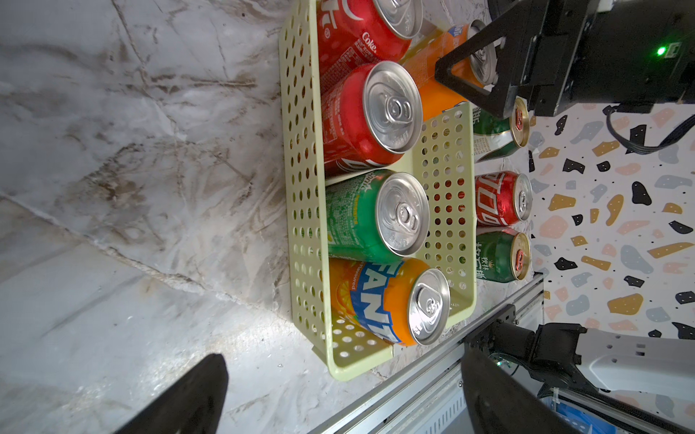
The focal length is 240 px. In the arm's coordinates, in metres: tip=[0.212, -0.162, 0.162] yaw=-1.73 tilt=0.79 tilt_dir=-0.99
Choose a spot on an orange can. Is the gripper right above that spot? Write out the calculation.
Orange can: pixel (394, 299)
Spot straight below the gripper: (241, 291)
Offset right in the image ≈ 0.075 m
Offset up in the image ≈ 0.004 m
Image right, in the arm's axes = (cos(yaw), sin(yaw)) = (cos(-1.73), sin(-1.73)) = (-0.159, -0.987)
Image up, in the arm's axes = (-sin(yaw), cos(yaw)) = (0.987, -0.159)
Move = offset right × image right + offset up × image up = 0.075 × (-0.159, -0.987) + 0.004 × (0.987, -0.159) = (-0.008, -0.075) m
New position = tip + move = (0.212, -0.162) + (-0.008, -0.075) = (0.204, -0.237) m
Distance to move = √((-0.008)² + (-0.075)²) = 0.075 m
Lined up (within 0.02 m)? 0.075 ≥ 0.02, so no
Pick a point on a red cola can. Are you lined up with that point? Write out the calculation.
Red cola can: pixel (373, 106)
Spot straight below the gripper: (241, 291)
Offset right in the image ≈ 0.047 m
Offset up in the image ≈ 0.122 m
Image right, in the arm's axes = (cos(yaw), sin(yaw)) = (cos(-1.73), sin(-1.73)) = (-0.159, -0.987)
Image up, in the arm's axes = (-sin(yaw), cos(yaw)) = (0.987, -0.159)
Move = offset right × image right + offset up × image up = 0.047 × (-0.159, -0.987) + 0.122 × (0.987, -0.159) = (0.113, -0.066) m
New position = tip + move = (0.212, -0.162) + (0.113, -0.066) = (0.325, -0.228) m
Distance to move = √(0.113² + (-0.066)²) = 0.131 m
Lined up (within 0.02 m)? 0.131 ≥ 0.02, so no
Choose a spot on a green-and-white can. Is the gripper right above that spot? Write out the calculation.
Green-and-white can: pixel (500, 136)
Spot straight below the gripper: (241, 291)
Offset right in the image ≈ 0.252 m
Offset up in the image ≈ 0.151 m
Image right, in the arm's axes = (cos(yaw), sin(yaw)) = (cos(-1.73), sin(-1.73)) = (-0.159, -0.987)
Image up, in the arm's axes = (-sin(yaw), cos(yaw)) = (0.987, -0.159)
Move = offset right × image right + offset up × image up = 0.252 × (-0.159, -0.987) + 0.151 × (0.987, -0.159) = (0.109, -0.273) m
New position = tip + move = (0.212, -0.162) + (0.109, -0.273) = (0.321, -0.435) m
Distance to move = √(0.109² + (-0.273)²) = 0.294 m
Lined up (within 0.02 m)? 0.294 ≥ 0.02, so no
